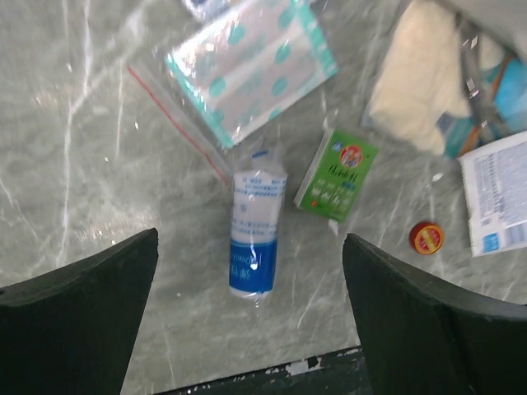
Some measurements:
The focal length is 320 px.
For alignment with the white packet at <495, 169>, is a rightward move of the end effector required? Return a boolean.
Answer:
true
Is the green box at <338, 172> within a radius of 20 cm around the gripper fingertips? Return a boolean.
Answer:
true
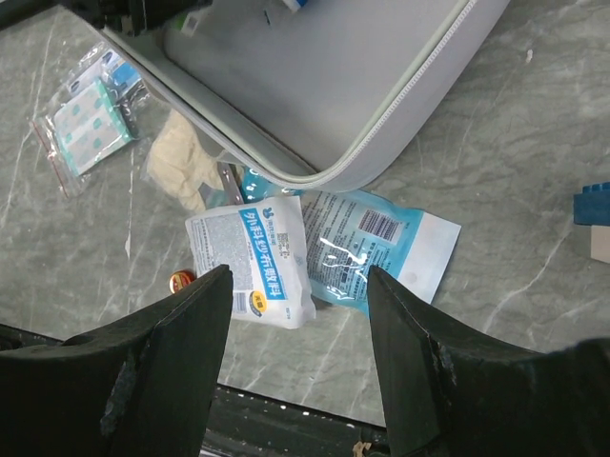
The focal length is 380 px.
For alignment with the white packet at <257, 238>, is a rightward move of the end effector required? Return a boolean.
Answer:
false
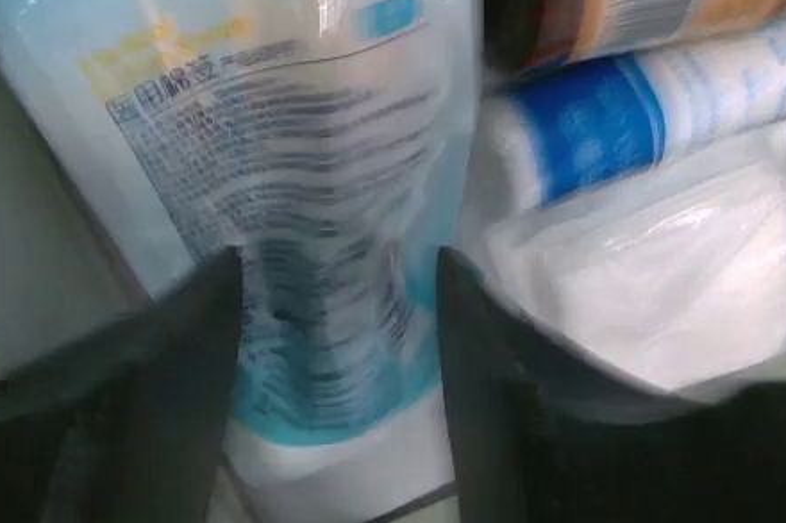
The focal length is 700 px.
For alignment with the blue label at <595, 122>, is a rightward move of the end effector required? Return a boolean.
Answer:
true
